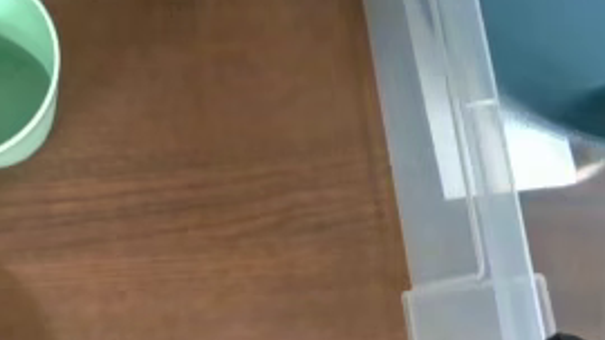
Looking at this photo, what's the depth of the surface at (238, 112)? approx. 36.7 cm
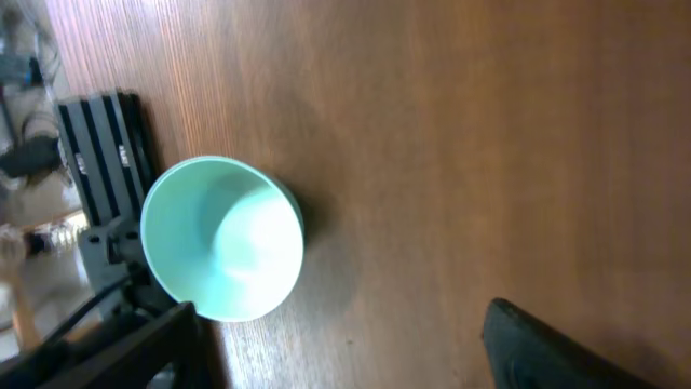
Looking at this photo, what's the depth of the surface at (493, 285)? approx. 25.8 cm
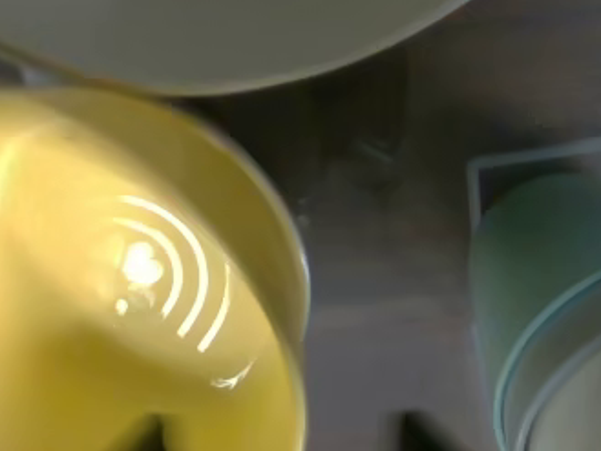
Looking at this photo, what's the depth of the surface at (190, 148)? approx. 15.6 cm
